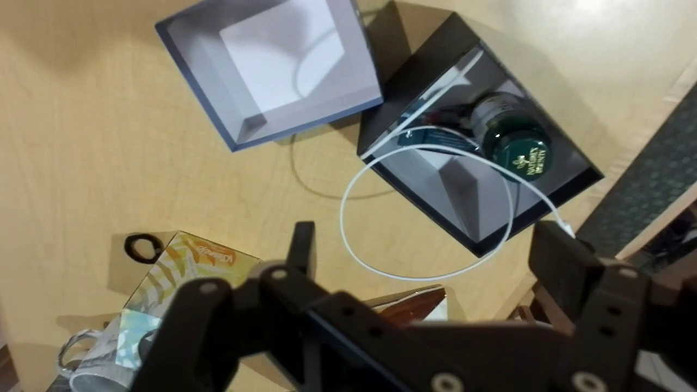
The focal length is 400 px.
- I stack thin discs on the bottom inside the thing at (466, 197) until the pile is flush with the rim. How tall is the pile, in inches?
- approx. 4 inches
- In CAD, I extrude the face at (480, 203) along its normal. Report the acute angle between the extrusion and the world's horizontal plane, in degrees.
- approx. 0°
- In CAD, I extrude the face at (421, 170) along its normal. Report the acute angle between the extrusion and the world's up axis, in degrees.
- approx. 89°
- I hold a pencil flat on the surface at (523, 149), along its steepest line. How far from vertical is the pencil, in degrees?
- approx. 75°
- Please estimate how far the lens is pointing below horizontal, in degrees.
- approx. 56°
